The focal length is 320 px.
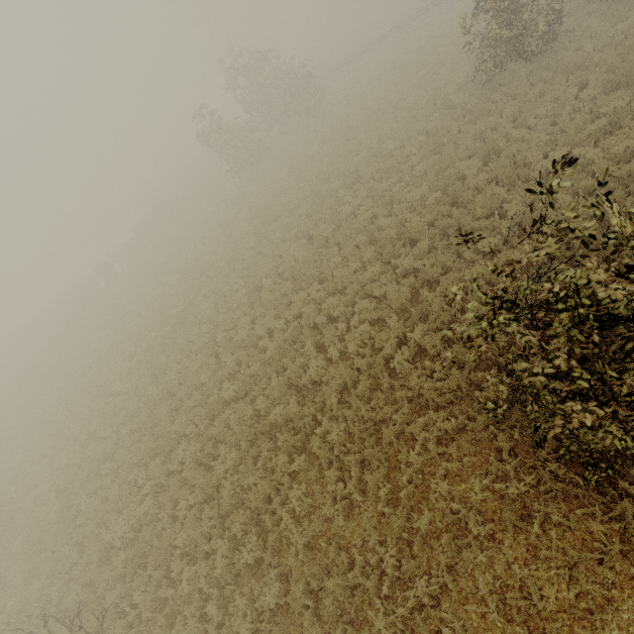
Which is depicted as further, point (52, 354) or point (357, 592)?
point (52, 354)

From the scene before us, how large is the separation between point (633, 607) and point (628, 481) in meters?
1.61

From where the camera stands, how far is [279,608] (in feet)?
21.4

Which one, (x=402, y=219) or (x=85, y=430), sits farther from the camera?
(x=85, y=430)

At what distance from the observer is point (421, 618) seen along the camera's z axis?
5.24 metres

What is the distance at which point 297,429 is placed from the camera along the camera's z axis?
28.7 ft

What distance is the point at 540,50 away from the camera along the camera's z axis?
12.8m

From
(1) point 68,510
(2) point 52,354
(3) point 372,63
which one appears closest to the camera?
(1) point 68,510

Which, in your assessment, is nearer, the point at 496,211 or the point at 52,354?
the point at 496,211

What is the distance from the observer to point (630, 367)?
3139mm

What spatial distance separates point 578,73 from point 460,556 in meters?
15.7

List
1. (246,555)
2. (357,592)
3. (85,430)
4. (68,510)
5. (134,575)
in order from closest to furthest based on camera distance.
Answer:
(357,592) < (246,555) < (134,575) < (68,510) < (85,430)

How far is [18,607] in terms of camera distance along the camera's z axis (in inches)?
408

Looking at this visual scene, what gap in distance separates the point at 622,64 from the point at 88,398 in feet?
84.9

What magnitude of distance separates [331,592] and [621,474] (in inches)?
212

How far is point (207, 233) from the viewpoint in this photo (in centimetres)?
2316

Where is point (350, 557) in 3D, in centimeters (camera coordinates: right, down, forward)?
(67, 486, 641)

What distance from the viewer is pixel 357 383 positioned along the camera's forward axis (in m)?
8.83

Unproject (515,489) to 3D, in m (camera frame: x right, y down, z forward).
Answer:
(3.32, 2.89, 5.29)

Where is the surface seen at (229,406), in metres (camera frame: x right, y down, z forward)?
(-2.96, 3.02, 10.69)
